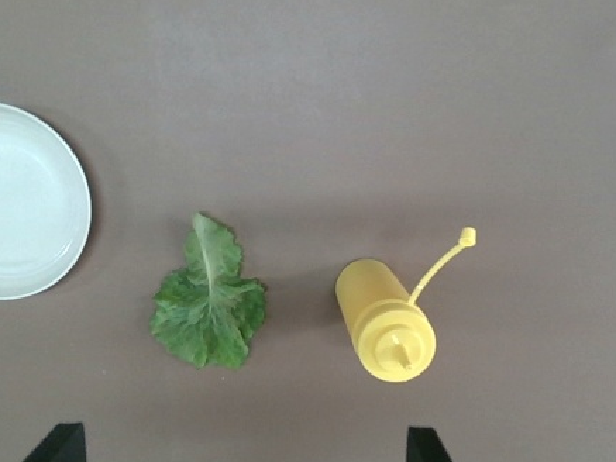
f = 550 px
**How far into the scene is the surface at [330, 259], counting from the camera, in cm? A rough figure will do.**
Approximately 58 cm.

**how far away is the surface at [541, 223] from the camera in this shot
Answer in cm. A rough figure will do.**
Approximately 58 cm.

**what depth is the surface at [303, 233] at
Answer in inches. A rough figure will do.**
Approximately 23 in.

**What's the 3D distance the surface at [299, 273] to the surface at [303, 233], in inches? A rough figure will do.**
Approximately 2 in.

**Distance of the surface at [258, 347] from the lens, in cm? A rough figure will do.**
Approximately 60 cm.

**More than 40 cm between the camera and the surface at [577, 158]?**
Yes.

